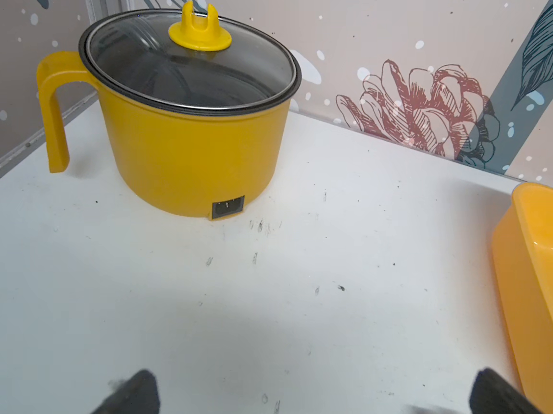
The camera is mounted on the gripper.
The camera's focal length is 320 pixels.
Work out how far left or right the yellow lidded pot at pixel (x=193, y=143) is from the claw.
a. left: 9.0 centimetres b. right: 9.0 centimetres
a.
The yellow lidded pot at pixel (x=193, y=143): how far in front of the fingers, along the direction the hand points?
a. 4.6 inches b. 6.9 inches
b.
